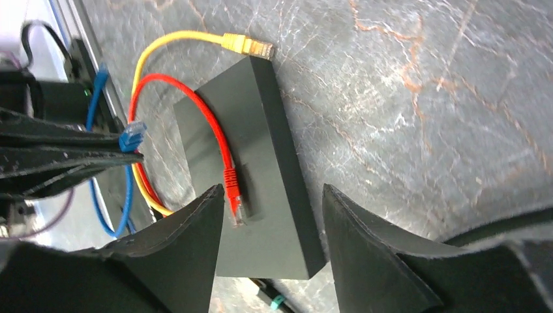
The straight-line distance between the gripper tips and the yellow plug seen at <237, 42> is 0.127 m.
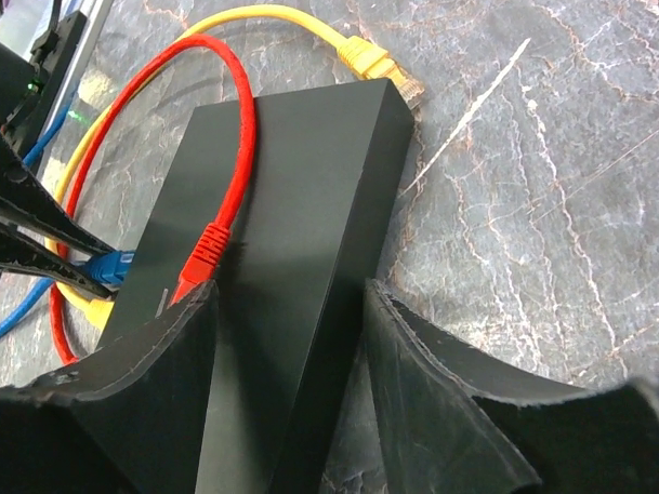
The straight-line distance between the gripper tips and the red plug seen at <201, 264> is 0.031 m.
